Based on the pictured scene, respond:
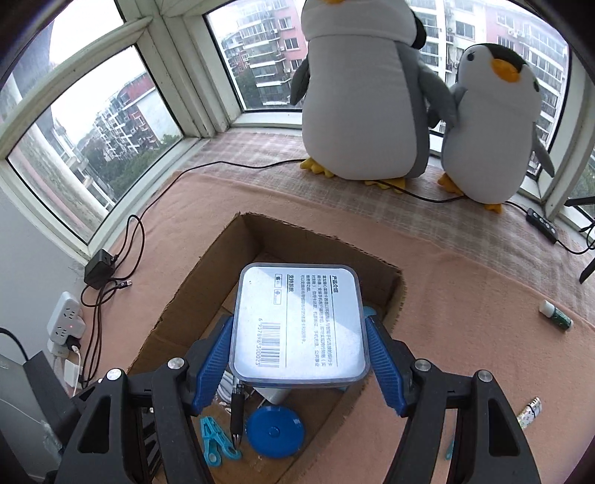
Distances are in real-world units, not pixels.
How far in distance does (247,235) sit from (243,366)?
0.17 m

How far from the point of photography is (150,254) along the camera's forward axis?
31.6cm

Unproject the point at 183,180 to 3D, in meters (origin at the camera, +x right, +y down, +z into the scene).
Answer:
(-0.234, -0.159, 0.404)

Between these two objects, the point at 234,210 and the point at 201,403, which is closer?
the point at 201,403

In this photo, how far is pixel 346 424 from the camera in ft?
0.52

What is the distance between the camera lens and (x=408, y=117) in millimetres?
196

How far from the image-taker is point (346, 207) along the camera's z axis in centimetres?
28.1

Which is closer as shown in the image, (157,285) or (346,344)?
(346,344)

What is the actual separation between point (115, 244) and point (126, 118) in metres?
0.28

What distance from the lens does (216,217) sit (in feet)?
1.04

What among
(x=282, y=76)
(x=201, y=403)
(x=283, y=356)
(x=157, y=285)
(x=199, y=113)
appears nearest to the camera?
(x=201, y=403)

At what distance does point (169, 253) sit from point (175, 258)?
2.0 cm

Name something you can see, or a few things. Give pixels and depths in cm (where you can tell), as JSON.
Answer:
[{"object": "small green bottle", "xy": [555, 315]}, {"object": "printed label", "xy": [299, 324], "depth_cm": 10.4}, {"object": "cardboard box", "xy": [178, 317], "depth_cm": 19.6}]

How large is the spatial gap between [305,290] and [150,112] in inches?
21.73

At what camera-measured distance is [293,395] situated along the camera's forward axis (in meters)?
0.18

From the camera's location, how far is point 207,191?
0.36 meters

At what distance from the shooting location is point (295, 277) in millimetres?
118

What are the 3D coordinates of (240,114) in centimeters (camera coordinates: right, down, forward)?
(-14.2, -35.4, 46.8)
